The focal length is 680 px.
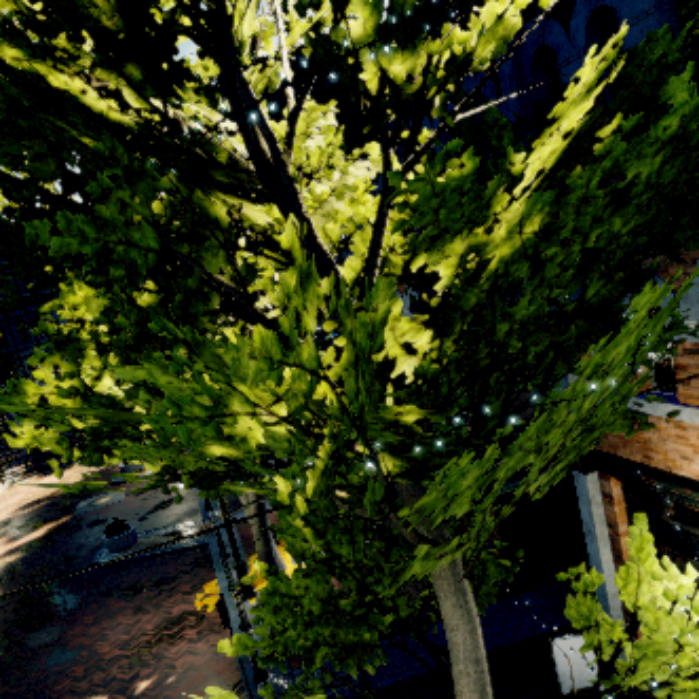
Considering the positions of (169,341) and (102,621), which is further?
(102,621)

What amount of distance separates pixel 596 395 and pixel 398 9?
2424mm

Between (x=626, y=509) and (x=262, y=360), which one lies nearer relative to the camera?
(x=262, y=360)

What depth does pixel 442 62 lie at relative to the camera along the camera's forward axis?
4.24 m

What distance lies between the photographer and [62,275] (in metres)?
14.8

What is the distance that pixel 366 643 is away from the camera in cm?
542

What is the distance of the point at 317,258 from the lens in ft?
15.9

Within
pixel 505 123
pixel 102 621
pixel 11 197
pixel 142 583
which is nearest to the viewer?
pixel 11 197

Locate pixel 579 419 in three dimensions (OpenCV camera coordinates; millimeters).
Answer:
(1373, 463, 4407)

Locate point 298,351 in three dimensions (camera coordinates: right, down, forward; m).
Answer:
(-0.22, 0.02, 2.75)

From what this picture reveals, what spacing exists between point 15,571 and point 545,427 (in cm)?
2105

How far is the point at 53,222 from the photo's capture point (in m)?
3.39

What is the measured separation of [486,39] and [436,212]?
129 cm

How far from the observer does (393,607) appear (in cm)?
570

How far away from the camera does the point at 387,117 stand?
4.07 meters

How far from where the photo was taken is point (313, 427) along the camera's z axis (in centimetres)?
358

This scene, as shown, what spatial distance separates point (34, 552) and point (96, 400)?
20.5m

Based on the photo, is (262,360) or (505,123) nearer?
(262,360)

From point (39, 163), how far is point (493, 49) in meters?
2.78

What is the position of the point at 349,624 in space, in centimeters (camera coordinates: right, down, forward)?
(-2, 230, 546)

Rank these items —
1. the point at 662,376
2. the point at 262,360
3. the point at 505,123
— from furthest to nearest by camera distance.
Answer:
the point at 662,376, the point at 505,123, the point at 262,360

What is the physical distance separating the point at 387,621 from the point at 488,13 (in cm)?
440

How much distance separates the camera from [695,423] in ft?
24.2
